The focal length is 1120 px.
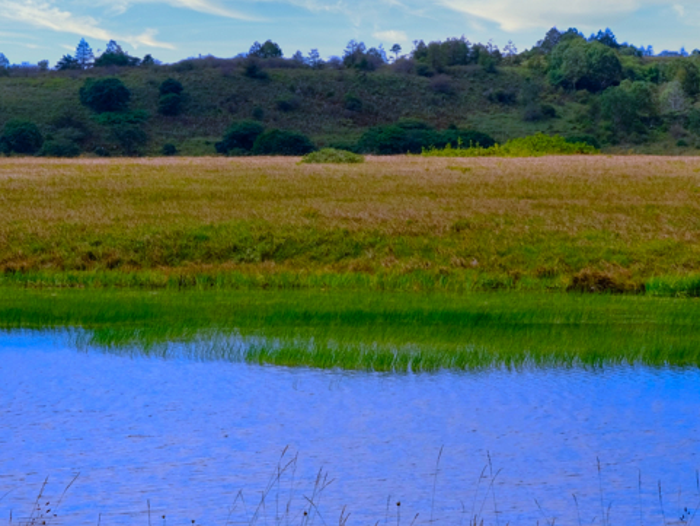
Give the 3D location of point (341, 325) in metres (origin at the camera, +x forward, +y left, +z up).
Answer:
(24.37, 0.20, -1.37)

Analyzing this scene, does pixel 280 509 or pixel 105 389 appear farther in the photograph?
pixel 105 389

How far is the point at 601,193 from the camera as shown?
54.2 meters

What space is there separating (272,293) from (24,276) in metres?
8.17

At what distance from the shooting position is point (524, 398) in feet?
55.0

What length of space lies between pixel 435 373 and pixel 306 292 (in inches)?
450

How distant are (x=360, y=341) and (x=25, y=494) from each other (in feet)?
38.0

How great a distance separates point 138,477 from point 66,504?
4.04 ft

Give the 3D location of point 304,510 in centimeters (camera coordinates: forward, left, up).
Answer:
(1078, 44, -241)

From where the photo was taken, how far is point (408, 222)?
40.1 m

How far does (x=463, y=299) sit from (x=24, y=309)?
11050 millimetres

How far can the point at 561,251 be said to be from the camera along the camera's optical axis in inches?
1419

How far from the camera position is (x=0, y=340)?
21770 mm

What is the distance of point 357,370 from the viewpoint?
751 inches

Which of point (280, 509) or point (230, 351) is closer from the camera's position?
point (280, 509)

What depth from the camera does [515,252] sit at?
35906 mm

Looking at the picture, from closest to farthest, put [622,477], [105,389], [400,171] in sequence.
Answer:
[622,477] < [105,389] < [400,171]

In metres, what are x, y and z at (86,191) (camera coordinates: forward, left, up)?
(53.12, 12.69, 3.45)

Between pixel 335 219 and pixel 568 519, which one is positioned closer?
pixel 568 519

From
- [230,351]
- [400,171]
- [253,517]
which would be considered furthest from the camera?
[400,171]

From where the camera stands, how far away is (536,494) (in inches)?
458

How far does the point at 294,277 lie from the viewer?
104 feet

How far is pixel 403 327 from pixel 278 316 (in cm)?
291
